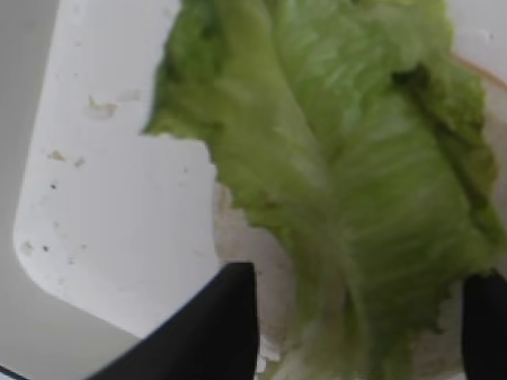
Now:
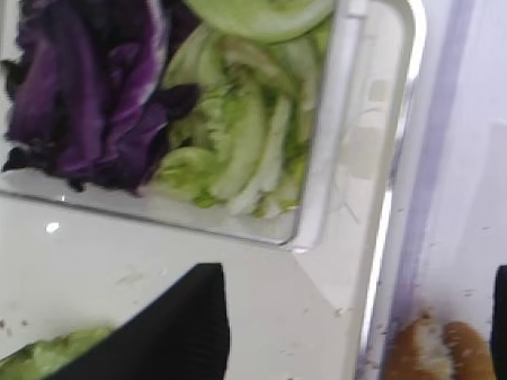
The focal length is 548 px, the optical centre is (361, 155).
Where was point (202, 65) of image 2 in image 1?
out of view
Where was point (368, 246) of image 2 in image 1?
out of view
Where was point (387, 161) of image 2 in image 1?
out of view
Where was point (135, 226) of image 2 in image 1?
out of view
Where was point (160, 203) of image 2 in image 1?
out of view
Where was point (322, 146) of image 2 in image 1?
out of view
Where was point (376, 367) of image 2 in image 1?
out of view
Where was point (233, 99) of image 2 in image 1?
out of view
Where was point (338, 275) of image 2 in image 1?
out of view
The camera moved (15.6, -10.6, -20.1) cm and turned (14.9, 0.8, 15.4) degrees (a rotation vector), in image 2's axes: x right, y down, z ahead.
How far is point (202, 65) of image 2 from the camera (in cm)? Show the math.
In image 1: out of view, so can't triangulate
Estimated depth ≈ 29.1 cm
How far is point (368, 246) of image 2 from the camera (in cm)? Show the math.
In image 1: out of view, so can't triangulate
Estimated depth ≈ 31.7 cm
